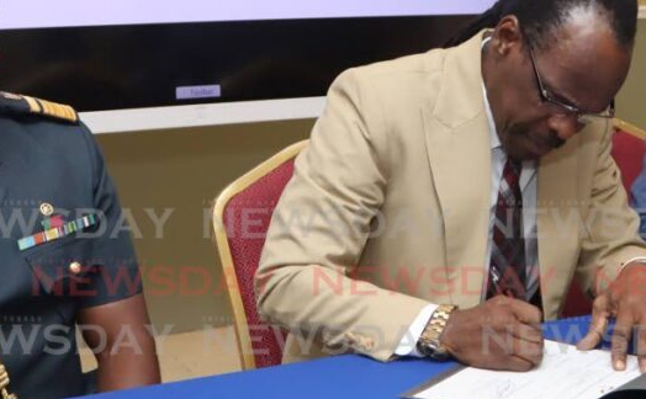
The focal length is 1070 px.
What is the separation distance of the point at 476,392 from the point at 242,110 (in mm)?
2064

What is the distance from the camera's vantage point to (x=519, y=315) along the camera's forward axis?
1.48 m

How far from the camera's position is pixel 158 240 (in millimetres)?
3777

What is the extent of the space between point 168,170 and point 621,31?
2.33m

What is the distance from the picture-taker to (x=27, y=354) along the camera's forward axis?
1.80 m

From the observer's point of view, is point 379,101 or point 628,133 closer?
point 379,101

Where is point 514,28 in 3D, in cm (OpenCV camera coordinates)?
(30, -27, 165)

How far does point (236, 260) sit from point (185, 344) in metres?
1.96

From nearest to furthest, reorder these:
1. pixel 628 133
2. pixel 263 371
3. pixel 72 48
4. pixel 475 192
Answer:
pixel 263 371, pixel 475 192, pixel 628 133, pixel 72 48

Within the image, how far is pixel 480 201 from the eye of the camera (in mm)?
1781

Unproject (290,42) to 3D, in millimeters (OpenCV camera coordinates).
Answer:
(-102, -495, 3358)

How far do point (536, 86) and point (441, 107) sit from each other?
0.69 ft

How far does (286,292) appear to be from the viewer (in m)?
1.66

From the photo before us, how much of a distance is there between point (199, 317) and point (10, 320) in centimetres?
211

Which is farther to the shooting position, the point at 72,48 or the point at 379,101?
the point at 72,48

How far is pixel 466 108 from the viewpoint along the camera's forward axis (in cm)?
178

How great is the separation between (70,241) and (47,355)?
0.64ft

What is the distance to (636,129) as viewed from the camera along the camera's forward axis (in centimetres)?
246

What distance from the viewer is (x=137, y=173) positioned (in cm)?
364

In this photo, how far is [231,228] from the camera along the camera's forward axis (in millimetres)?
1911

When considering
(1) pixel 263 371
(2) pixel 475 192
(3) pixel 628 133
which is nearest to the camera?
(1) pixel 263 371

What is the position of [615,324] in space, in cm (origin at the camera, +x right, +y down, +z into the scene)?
(43, 18, 155)

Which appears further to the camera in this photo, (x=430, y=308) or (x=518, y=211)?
(x=518, y=211)
